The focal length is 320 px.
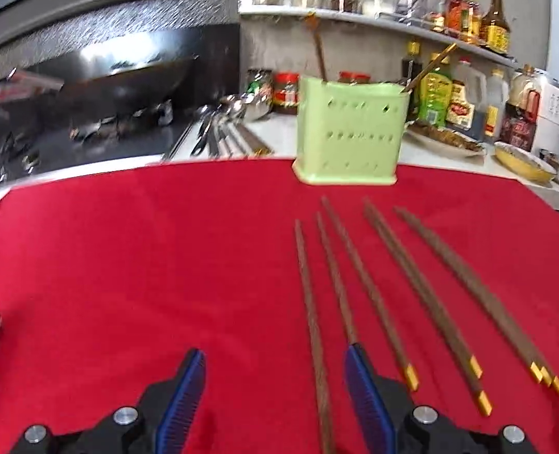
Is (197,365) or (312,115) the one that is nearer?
(197,365)

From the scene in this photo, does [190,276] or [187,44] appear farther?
[187,44]

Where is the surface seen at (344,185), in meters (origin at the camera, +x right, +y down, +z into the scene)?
(0.085, -0.056, 0.413)

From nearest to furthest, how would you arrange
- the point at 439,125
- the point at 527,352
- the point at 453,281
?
the point at 527,352 < the point at 453,281 < the point at 439,125

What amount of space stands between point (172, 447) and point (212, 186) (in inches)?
13.95

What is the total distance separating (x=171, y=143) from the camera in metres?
0.556

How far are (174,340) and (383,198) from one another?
301 millimetres

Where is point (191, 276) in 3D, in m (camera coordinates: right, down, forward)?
(-0.071, 0.039, 0.250)

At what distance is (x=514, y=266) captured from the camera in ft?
0.924

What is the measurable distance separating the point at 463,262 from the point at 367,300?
12.4cm

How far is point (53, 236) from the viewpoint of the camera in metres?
0.298

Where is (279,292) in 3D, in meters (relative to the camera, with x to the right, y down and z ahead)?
(0.000, 0.049, 0.239)

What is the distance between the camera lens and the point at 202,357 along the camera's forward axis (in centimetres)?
11.1

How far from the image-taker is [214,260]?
0.269 m

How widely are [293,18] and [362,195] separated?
23.18 inches

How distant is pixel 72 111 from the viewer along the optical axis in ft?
1.659

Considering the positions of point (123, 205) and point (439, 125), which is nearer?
point (123, 205)

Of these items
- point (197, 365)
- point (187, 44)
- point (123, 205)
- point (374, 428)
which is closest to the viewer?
point (374, 428)

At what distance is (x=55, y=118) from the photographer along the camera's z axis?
2.519 feet

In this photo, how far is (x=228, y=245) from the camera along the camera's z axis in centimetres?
28.9

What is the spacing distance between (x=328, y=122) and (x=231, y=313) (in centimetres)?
26.4

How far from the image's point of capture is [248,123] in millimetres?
719

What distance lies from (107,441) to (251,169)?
0.416 meters
